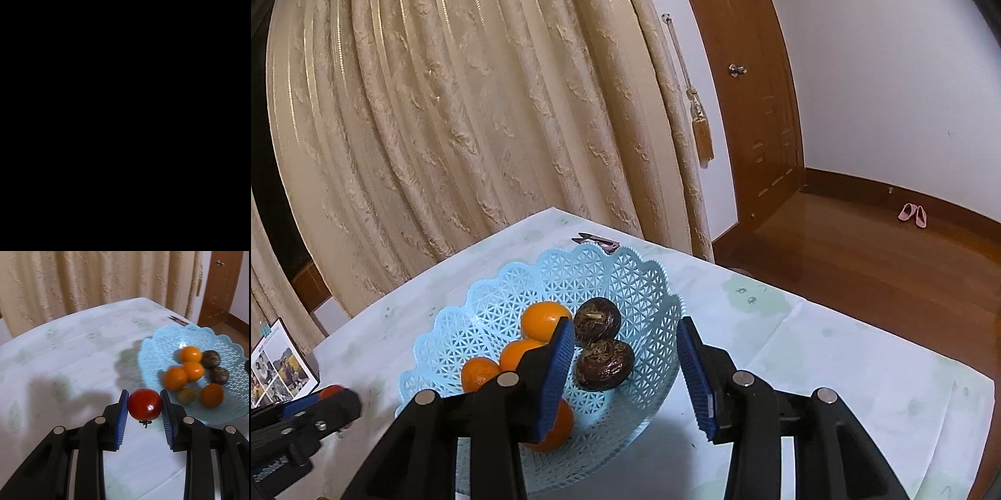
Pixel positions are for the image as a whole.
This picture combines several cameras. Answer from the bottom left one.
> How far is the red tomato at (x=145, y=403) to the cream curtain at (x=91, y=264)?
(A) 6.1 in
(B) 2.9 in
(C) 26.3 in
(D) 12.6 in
C
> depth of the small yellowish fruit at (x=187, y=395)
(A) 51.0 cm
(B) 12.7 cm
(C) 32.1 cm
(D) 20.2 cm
D
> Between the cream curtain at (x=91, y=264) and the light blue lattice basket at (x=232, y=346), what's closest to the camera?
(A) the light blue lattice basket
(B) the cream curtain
A
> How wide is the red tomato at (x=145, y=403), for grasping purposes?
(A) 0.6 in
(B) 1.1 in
B
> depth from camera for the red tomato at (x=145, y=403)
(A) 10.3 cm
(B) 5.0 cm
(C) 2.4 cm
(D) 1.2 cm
A
